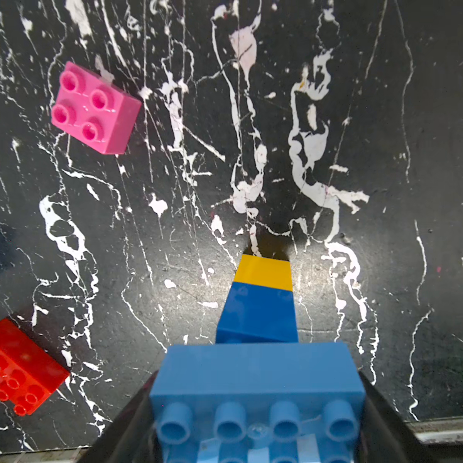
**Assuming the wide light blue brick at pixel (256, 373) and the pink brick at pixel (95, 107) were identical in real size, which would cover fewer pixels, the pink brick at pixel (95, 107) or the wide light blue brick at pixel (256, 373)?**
the pink brick

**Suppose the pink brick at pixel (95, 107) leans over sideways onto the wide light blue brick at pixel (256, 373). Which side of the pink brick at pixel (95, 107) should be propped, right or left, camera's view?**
right

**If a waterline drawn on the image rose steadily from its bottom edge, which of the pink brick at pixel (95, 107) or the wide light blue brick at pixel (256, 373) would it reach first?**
the wide light blue brick

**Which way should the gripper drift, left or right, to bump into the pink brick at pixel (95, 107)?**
left

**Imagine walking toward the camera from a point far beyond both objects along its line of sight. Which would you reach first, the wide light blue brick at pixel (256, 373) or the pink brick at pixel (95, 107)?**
the pink brick

